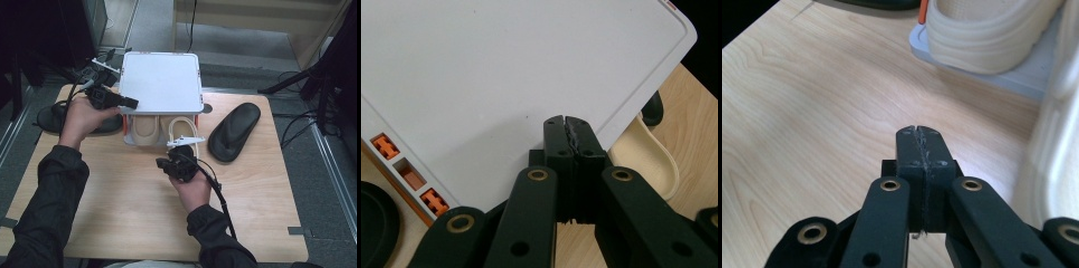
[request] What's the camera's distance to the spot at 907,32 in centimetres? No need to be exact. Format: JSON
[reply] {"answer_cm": 27}
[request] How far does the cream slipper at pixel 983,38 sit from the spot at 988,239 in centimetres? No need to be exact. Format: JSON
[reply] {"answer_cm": 15}
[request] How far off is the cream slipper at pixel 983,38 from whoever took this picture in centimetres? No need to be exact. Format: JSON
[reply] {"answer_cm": 16}
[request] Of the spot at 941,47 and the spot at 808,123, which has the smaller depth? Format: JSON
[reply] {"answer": "spot at 941,47"}
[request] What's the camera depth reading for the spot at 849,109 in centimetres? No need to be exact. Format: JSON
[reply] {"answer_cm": 24}
